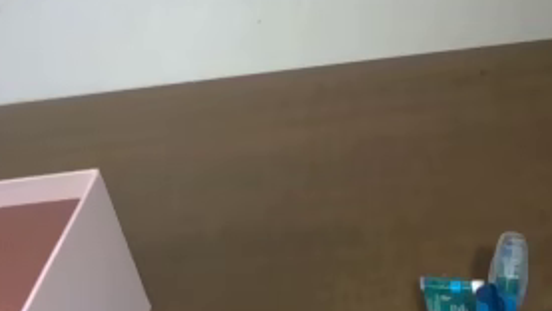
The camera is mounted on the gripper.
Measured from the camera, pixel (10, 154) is 0.578 meters away.
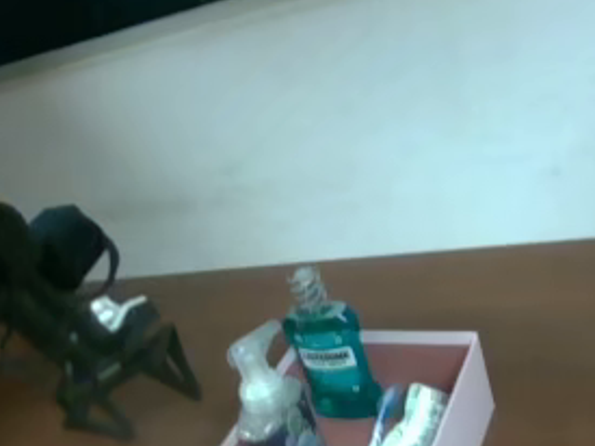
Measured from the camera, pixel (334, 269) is 1.043 meters away.
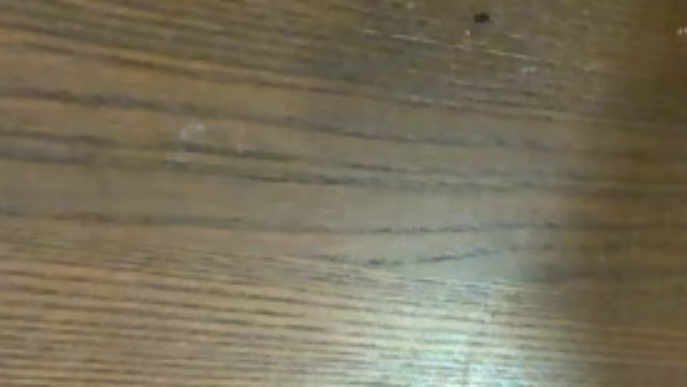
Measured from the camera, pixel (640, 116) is 0.167 meters away.
